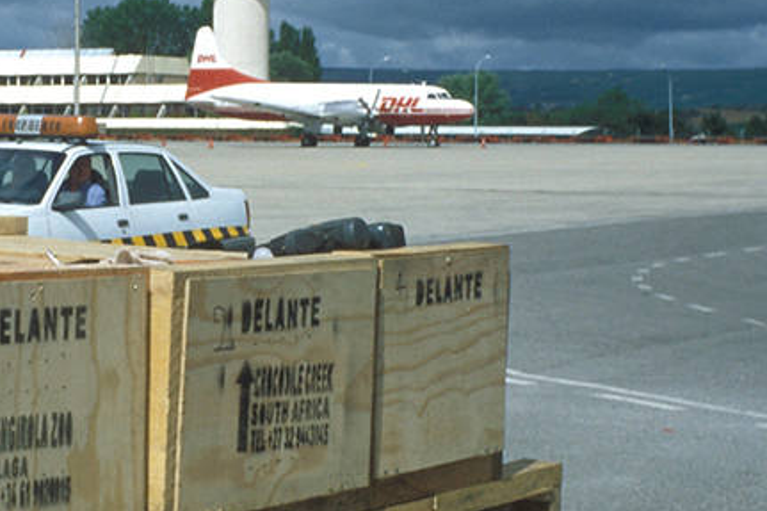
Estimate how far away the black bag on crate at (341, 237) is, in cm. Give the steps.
Edges: (258, 249), (406, 239)
Physical size ≈ 38.8 cm
Apparent size = √((406 − 258)² + (249 − 239)²) = 148 px
Focal length ≈ 1890 px
Depth = focal length × physical size / apparent size = 1890 × 38.8 / 148 = 495.5 cm
